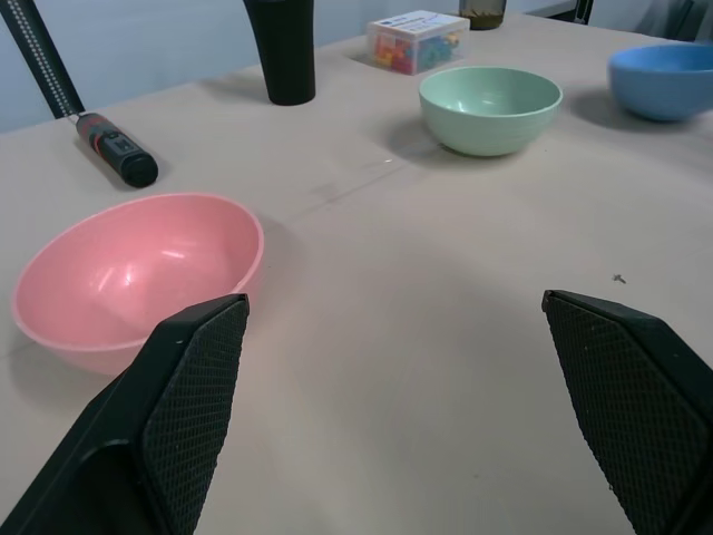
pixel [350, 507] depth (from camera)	196mm
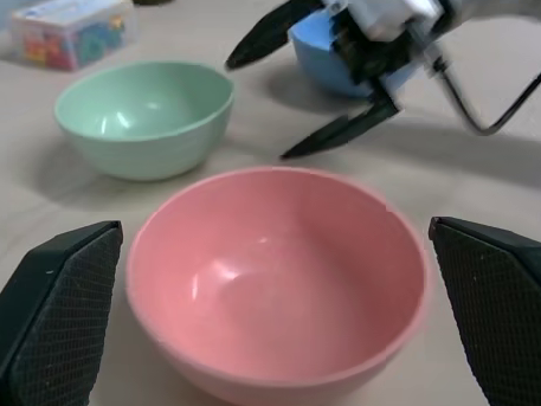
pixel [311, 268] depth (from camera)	270mm
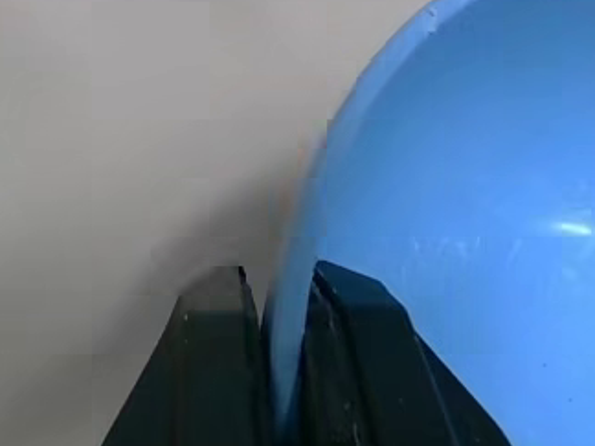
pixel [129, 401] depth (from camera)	66mm
